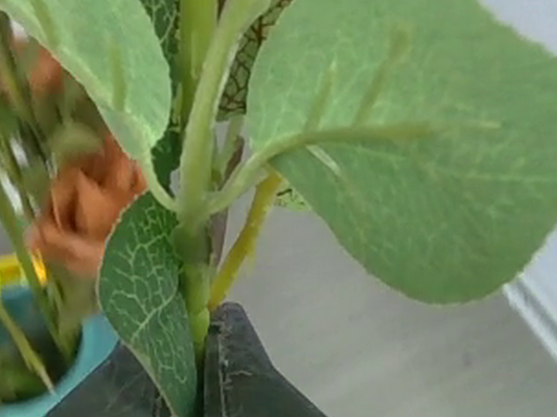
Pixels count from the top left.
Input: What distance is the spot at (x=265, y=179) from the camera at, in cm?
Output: About 10.1 centimetres from the camera.
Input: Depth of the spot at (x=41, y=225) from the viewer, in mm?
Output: That's 273 millimetres.
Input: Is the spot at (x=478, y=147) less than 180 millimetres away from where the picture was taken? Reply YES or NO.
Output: YES
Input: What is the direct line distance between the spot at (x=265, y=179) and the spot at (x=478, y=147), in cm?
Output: Looks like 2.8 centimetres.
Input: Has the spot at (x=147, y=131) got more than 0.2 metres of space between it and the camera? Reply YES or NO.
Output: NO
